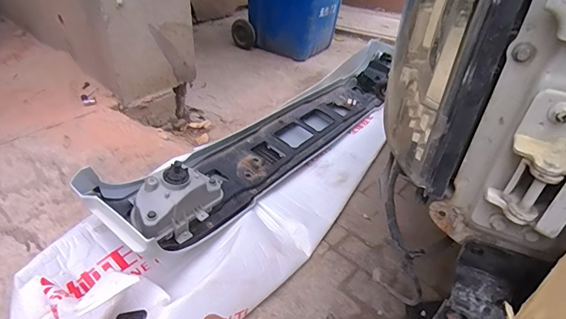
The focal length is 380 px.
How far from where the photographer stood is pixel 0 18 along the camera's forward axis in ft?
6.550

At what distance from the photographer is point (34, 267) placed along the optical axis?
3.025 feet

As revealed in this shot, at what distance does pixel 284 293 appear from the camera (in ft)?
3.474

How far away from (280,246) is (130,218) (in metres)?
0.421

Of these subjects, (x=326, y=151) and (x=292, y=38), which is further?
(x=292, y=38)

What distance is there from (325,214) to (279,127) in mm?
437

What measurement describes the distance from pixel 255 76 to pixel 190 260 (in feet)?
4.584

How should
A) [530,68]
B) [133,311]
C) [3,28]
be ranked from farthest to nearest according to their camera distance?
[3,28]
[133,311]
[530,68]

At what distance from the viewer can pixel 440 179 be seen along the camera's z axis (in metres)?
0.366

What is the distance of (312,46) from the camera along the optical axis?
2318 mm

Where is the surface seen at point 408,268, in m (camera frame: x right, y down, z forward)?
(0.189, 0.163, 0.574)

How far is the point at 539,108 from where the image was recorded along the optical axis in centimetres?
29.2

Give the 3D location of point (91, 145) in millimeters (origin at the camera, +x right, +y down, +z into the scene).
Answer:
(-630, -48, 1257)

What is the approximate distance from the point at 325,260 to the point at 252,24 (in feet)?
5.641

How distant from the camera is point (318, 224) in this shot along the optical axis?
1255mm

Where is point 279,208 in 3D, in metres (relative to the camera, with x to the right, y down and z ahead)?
(-0.011, 0.159, 1.242)

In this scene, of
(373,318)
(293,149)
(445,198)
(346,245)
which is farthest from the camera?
(293,149)

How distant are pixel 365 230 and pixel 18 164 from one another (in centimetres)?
111.7

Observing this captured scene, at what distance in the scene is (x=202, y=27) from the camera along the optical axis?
8.994 feet

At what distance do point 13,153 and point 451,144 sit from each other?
4.362 feet

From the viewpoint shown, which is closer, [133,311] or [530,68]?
[530,68]

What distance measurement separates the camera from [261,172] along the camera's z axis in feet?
4.257
